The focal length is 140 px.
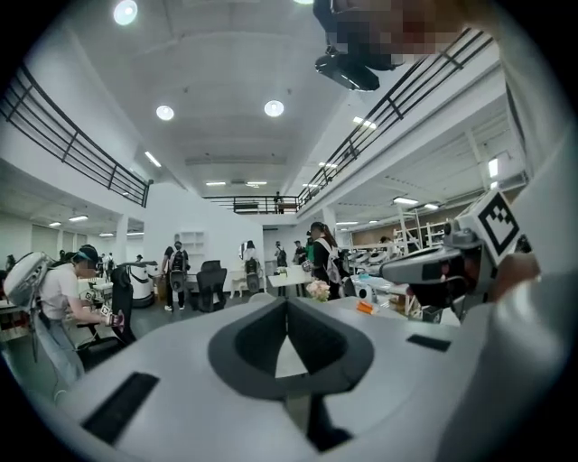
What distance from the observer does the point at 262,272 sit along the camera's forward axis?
354.5 centimetres

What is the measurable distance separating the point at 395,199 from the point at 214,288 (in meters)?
4.577

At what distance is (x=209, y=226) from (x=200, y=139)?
4.038 m

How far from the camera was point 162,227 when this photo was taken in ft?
10.366

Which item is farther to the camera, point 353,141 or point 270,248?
point 270,248

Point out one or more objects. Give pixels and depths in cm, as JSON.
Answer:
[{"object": "table", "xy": [345, 303], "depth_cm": 98.6}]

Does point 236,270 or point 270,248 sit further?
point 270,248

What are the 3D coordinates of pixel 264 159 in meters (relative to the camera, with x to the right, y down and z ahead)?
(-1.126, -3.716, 6.524)

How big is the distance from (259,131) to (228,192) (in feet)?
15.690

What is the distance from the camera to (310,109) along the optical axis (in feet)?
12.229

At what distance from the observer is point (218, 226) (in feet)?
12.291

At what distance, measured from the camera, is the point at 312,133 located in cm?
460.8

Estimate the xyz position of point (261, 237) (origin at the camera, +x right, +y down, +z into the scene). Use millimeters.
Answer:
(-757, 218, 4151)

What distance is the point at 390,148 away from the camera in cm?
162.3

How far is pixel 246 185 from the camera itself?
28.081 feet

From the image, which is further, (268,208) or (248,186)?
(248,186)

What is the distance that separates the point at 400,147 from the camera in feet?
4.769

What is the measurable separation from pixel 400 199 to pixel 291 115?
4.569 m
